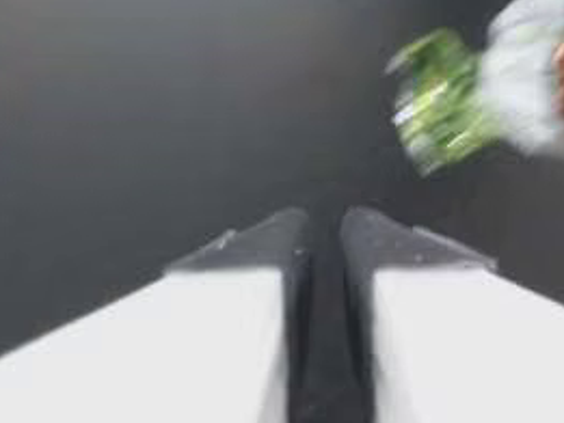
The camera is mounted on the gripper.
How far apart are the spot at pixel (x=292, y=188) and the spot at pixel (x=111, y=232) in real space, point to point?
5.1 centimetres
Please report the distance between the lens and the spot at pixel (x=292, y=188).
37.9 centimetres
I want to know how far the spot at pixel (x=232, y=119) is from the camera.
39.6 centimetres
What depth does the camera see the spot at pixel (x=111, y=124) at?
39.2 centimetres
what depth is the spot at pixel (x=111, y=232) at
36.6 centimetres
